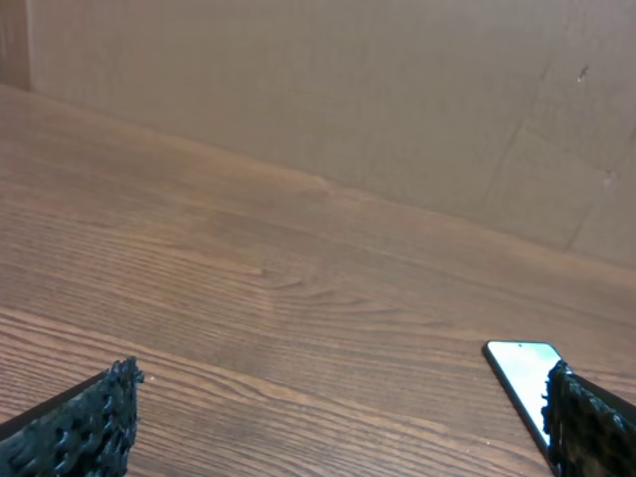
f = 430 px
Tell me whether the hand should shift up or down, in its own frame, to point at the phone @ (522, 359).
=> down
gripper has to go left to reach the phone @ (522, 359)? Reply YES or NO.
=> NO
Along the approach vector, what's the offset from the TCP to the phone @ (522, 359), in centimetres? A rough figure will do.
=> 22 centimetres
